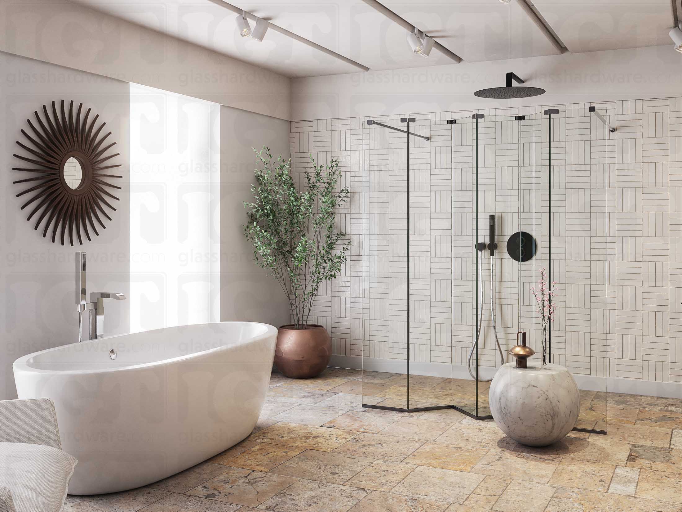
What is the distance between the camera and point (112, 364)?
3572 mm

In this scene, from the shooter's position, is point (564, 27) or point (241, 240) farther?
point (241, 240)

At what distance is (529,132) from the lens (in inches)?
150

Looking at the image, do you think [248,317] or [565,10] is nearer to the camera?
[565,10]

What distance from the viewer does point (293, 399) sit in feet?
15.1

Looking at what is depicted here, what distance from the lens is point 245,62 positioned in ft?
16.9

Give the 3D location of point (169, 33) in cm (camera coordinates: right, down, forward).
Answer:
(-122, -158, 431)

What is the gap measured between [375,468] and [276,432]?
820mm

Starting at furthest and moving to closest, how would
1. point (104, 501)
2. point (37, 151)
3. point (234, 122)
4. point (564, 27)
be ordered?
point (234, 122) > point (564, 27) > point (37, 151) > point (104, 501)

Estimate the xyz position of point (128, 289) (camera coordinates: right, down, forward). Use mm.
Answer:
(-1456, 232, 4152)

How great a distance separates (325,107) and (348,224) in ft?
3.73

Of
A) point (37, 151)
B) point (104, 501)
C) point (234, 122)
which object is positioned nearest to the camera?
point (104, 501)

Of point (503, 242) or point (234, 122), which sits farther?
point (234, 122)

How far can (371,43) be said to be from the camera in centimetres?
462

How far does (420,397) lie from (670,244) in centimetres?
223

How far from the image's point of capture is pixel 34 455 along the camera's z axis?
2053mm

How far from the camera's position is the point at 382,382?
4547mm

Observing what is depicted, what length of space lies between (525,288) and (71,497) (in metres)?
2.78

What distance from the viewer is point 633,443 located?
357cm

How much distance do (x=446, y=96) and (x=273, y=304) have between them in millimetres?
2440

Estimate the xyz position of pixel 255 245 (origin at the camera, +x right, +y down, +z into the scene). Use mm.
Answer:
(-753, -89, 5355)

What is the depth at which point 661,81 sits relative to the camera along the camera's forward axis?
4.57 metres

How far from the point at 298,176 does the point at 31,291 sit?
116 inches
